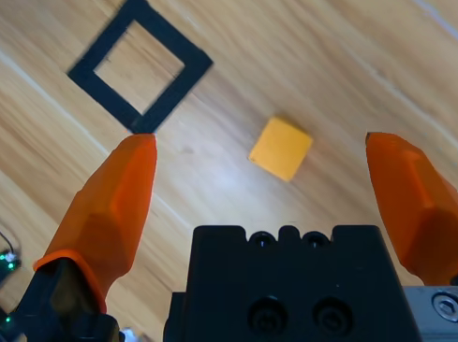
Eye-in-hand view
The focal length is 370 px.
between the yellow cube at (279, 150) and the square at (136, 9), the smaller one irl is the yellow cube.
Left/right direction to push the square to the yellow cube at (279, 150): right.
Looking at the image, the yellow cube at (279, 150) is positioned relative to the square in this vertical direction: down.
